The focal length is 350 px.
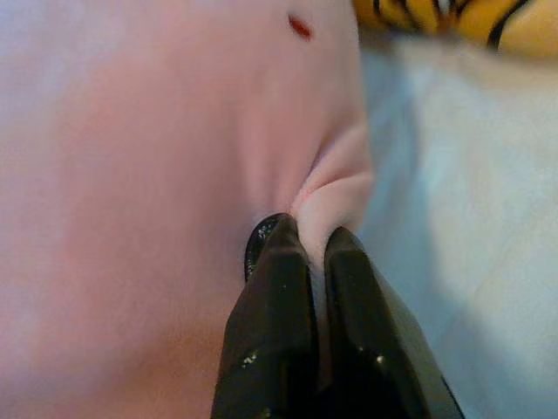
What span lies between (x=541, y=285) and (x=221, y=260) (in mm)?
109

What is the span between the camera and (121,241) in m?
0.085

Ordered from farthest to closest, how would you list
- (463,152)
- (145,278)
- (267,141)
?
(463,152), (267,141), (145,278)

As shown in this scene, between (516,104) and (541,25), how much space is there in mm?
31

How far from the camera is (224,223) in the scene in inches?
3.78

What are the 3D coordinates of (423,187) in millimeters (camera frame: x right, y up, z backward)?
(65, 10, -159)

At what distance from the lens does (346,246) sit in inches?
2.98

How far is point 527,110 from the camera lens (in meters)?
0.152

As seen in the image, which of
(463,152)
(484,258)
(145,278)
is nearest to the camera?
(145,278)

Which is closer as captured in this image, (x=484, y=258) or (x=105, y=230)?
(x=105, y=230)

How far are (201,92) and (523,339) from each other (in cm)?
12.7

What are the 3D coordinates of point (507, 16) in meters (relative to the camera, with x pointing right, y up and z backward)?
(0.097, 0.081, -0.149)

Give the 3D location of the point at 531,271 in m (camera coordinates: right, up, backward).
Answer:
(0.089, -0.021, -0.124)

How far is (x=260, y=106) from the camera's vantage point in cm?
10.4

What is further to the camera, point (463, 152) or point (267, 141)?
point (463, 152)

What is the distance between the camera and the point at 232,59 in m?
0.103

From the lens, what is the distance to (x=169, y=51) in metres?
0.100

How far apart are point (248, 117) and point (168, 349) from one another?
0.065m

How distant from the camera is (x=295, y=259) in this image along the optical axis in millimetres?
72

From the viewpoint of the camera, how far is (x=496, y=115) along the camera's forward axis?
6.28 inches

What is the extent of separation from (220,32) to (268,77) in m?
0.019

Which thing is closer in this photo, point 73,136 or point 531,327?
point 73,136

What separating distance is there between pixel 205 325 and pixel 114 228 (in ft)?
0.105
